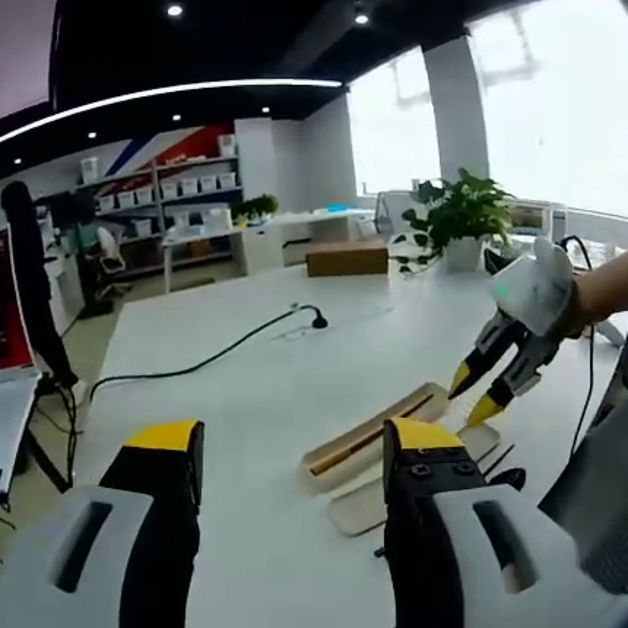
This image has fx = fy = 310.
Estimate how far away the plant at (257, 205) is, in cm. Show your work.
Actual size ≈ 56.8 cm
Opposite edges: (232, 212), (278, 201)
Size in the image = sqrt((278 - 232)^2 + (212 - 201)^2) = 47 px
Depth = focal length * actual size / size in the image = 310 * 56.8 / 47 = 374.6 cm
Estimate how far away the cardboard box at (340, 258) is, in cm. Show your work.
Actual size ≈ 29.4 cm
Opposite edges: (307, 260), (387, 256)
Size in the image = sqrt((387 - 307)^2 + (260 - 256)^2) = 80 px
Depth = focal length * actual size / size in the image = 310 * 29.4 / 80 = 113.9 cm
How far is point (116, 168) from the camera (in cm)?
507.7
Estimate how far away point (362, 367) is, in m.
0.549
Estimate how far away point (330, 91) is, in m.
4.881
